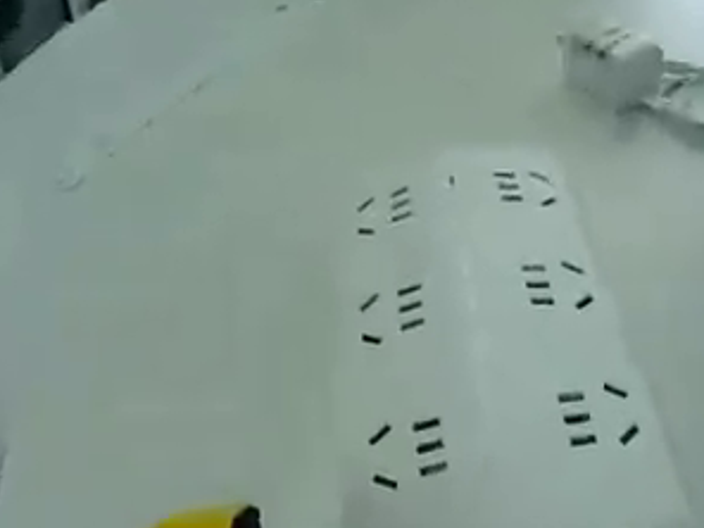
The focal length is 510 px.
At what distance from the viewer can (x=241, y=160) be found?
0.280 metres

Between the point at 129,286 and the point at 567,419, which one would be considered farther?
the point at 129,286

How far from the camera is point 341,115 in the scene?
283 millimetres

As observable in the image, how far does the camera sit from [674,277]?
166mm

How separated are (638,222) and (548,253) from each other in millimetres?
64

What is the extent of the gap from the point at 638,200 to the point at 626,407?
0.112 meters

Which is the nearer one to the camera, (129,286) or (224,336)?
(224,336)

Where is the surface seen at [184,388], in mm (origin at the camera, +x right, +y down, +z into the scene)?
(-70, 49, 194)

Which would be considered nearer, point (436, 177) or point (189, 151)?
point (436, 177)

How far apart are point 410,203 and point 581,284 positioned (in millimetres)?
69

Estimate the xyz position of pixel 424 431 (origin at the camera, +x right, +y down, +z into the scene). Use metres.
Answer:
(0.018, 0.044, 0.128)

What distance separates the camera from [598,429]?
0.117 m

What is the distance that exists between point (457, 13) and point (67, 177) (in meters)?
0.319

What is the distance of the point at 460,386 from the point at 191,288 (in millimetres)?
143

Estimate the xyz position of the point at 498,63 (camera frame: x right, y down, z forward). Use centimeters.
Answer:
(8.5, -12.6, 28.7)

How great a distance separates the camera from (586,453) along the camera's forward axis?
0.113m

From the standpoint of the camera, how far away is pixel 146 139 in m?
0.331

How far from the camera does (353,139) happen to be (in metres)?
0.267

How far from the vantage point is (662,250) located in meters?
0.175

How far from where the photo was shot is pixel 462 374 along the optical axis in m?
0.133

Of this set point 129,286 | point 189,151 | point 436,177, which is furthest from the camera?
point 189,151

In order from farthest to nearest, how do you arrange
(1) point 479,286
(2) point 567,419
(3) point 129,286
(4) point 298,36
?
(4) point 298,36
(3) point 129,286
(1) point 479,286
(2) point 567,419

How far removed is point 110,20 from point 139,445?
667mm
